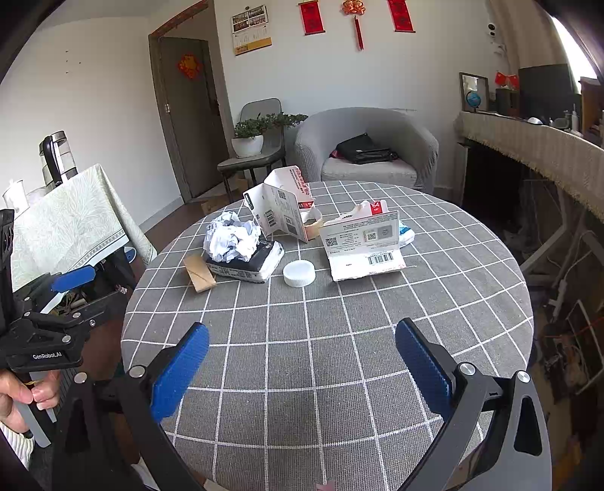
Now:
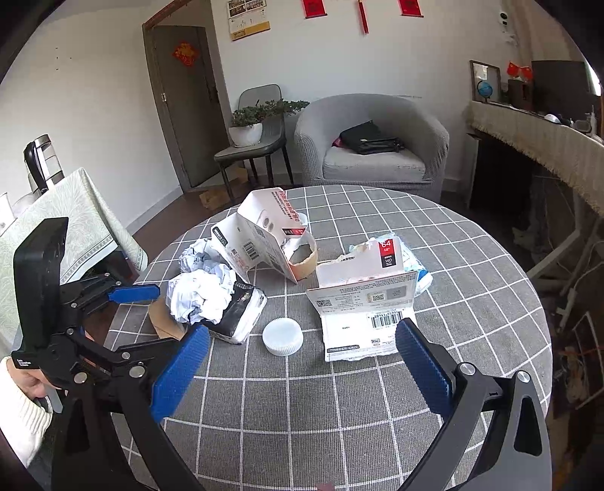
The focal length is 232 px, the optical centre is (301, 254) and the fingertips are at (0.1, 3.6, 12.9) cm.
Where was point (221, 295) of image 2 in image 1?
[251, 241]
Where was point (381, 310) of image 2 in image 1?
[375, 251]
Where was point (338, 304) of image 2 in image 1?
[342, 243]
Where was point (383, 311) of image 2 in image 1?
[377, 252]
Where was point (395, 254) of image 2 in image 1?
[383, 211]
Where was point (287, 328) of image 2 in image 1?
[303, 265]
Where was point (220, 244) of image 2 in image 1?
[247, 209]
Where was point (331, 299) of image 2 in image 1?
[337, 237]
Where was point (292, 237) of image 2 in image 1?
[302, 211]
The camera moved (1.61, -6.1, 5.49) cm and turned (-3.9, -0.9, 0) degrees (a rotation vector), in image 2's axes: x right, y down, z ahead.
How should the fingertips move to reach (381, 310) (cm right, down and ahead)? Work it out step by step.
Match in image 1: (375, 251)
Lens distortion: small
With the camera's turn undone = (375, 251) rotated by (3.9, 0.9, 0) degrees = (379, 235)
Parallax in y = 235 - 310 = -75 px
Pixels from centre = 235 - 254 = -19 px
Depth = (focal length × move down - pixels from centre × move ahead) / parallax = (232 × (-6.1) - (-19) × 5.49) / (-75) = (-1415.2 - (-104.31)) / (-75) = -1310.89 / (-75) = 17.5 cm
Right of the camera ≈ 6.5 cm
Down from the camera ≈ 4.5 cm
Offset = (right, down, depth) - fingertips = (6.5, 4.5, 17.5) - (0.1, 3.6, 12.9) = (6.4, 0.9, 4.6) cm
Is that point where the fingertips would close? no
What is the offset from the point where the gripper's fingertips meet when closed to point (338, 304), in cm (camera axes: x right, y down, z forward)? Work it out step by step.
Match in image 1: (342, 243)
Lens distortion: small
With the camera's turn undone = (342, 243) rotated by (3.9, 0.9, 0) degrees = (346, 227)
Parallax in y = 227 - 304 = -77 px
Pixels from centre = 227 - 254 = -27 px
Depth = (focal length × move down - pixels from centre × move ahead) / parallax = (232 × (-6.1) - (-27) × 5.49) / (-77) = (-1415.2 - (-148.23)) / (-77) = -1266.97 / (-77) = 16.5 cm
Right of the camera ≈ 2.7 cm
Down from the camera ≈ 3.7 cm
Offset = (right, down, depth) - fingertips = (2.7, 3.7, 16.5) - (0.1, 3.6, 12.9) = (2.6, 0.1, 3.6) cm
Is that point where the fingertips would close? no
